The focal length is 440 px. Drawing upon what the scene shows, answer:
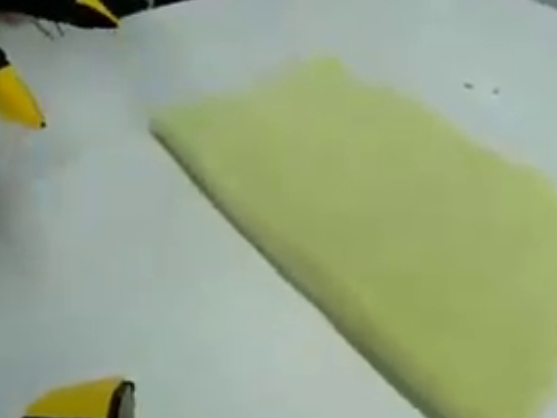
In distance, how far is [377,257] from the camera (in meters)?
0.265

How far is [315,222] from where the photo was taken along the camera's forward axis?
0.945 feet

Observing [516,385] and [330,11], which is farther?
[330,11]

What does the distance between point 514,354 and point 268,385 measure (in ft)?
0.445

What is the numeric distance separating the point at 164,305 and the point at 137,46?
0.409 meters

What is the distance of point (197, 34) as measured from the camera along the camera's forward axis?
1.828ft

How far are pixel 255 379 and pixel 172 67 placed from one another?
38.3 centimetres

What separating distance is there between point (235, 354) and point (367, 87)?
1.030ft

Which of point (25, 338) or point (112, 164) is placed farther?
point (112, 164)

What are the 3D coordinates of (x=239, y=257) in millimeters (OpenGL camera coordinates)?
(-25, -31, -280)

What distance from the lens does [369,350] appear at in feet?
0.735

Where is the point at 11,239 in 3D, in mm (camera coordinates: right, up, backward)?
(-206, -24, -291)

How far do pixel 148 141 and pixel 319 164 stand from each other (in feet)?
0.509

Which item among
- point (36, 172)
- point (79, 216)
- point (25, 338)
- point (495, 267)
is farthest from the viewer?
point (36, 172)

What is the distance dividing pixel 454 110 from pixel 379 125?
0.094 meters

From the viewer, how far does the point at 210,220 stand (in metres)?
0.304

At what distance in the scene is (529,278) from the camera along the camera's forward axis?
25.1 cm

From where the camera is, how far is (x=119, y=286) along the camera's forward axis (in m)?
0.262

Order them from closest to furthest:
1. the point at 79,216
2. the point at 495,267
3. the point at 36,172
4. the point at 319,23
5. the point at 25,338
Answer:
the point at 25,338, the point at 495,267, the point at 79,216, the point at 36,172, the point at 319,23

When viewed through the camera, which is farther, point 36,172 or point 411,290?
point 36,172

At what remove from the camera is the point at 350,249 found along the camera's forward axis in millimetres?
271

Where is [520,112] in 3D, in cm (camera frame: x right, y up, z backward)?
(25.9, 10.4, -41.3)

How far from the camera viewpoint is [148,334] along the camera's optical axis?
9.36 inches
